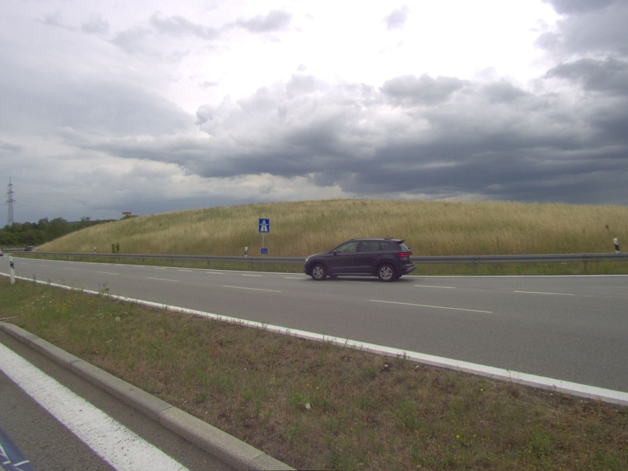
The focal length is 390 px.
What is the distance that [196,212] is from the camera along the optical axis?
58.8 meters

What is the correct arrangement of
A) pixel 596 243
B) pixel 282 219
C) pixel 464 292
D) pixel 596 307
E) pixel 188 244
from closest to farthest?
pixel 596 307 → pixel 464 292 → pixel 596 243 → pixel 188 244 → pixel 282 219

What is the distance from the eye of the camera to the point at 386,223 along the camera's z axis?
3038cm

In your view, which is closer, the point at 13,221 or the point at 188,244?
the point at 13,221

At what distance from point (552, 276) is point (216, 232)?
2829cm

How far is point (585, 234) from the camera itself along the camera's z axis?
2181 cm

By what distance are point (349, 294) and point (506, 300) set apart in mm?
3916

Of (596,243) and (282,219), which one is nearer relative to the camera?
(596,243)

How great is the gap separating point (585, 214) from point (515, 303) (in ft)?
84.0

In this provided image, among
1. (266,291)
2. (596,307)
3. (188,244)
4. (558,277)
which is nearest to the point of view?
(596,307)

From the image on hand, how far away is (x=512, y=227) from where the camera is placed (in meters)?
26.8

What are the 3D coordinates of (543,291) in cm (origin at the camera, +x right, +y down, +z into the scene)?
(610, 145, 1069)

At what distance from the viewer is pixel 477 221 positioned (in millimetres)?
28263

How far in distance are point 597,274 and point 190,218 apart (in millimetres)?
49604

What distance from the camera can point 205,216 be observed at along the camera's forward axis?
2120 inches

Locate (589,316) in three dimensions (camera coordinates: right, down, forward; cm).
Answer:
(489, 140, 715)

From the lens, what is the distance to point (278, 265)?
24.9 metres

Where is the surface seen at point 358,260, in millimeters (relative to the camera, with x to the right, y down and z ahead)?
(1624, 903, 14452)

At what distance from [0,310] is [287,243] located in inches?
874

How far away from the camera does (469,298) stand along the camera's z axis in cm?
979

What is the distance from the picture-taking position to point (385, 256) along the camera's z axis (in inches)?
558

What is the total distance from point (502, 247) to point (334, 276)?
10.8 m

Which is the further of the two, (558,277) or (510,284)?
(558,277)
